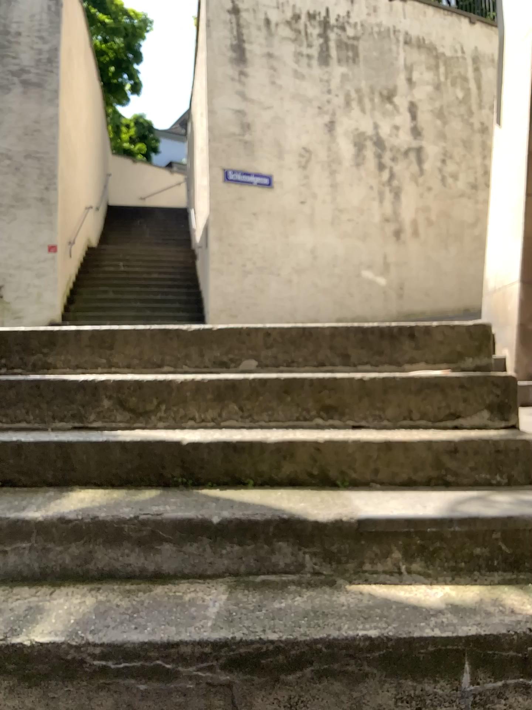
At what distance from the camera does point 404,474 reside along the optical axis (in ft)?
5.75

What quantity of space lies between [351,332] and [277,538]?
1.01 metres

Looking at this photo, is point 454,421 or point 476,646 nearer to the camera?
point 476,646

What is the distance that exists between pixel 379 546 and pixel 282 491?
1.11 feet

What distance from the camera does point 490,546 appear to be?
1486 millimetres

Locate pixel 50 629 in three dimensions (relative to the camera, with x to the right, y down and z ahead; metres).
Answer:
(-0.45, 0.57, 1.24)

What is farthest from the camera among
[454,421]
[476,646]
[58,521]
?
[454,421]

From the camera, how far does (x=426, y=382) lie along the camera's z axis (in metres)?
2.03

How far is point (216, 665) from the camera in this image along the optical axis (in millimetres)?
1195

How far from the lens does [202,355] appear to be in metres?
2.32

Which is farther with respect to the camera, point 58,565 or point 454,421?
point 454,421

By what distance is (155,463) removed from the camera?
5.84 ft

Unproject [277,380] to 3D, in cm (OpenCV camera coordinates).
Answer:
(3, 9, 207)

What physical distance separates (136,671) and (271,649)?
0.28 m

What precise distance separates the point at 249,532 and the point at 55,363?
1.20m

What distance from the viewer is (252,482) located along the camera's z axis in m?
1.78

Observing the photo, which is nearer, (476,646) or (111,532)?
(476,646)

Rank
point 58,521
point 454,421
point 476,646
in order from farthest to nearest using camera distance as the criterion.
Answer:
point 454,421 → point 58,521 → point 476,646

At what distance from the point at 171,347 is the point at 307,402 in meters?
0.61

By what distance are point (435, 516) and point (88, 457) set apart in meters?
0.99

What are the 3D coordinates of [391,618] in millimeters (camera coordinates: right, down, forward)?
(258, 553, 1248)

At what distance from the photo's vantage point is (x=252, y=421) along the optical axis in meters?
2.03

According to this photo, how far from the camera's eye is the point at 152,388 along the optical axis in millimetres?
2070
